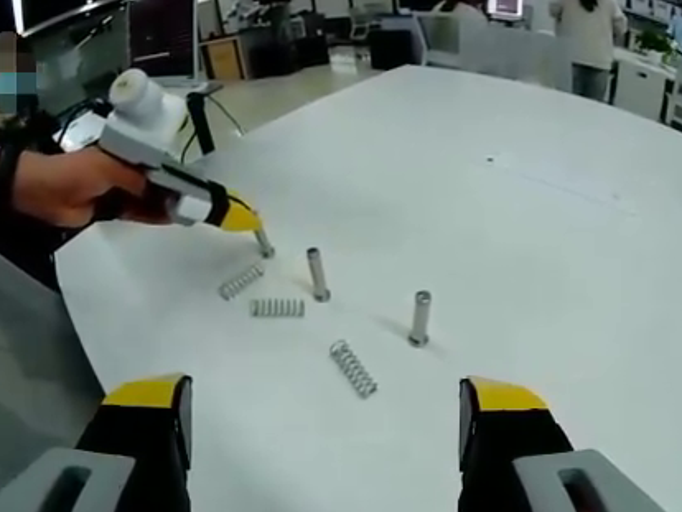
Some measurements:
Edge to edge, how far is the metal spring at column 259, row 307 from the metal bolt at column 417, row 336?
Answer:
roughly 10.1 cm
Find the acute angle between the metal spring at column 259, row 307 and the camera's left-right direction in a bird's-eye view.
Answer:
roughly 2°
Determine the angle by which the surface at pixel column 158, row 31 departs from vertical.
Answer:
roughly 12°
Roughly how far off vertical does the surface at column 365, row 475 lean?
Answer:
roughly 90°
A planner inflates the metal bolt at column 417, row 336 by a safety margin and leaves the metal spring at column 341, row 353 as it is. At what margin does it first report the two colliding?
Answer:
roughly 4.8 cm
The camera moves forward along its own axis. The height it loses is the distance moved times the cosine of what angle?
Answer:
roughly 48°
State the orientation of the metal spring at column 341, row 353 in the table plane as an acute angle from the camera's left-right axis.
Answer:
roughly 58°
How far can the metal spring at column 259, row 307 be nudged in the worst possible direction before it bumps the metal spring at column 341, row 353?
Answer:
roughly 5.4 cm
